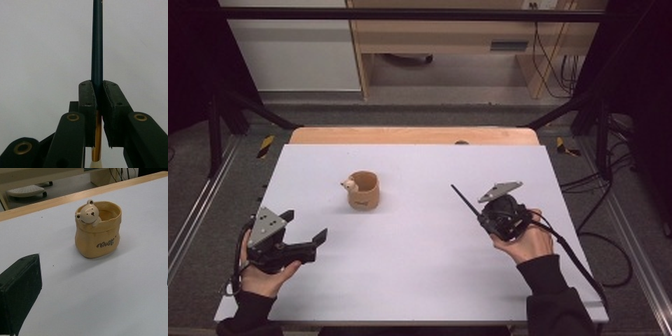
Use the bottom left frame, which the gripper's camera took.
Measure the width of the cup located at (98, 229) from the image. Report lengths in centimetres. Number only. 7.2
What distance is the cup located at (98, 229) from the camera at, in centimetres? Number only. 23.8
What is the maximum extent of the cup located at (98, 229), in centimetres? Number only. 10.2
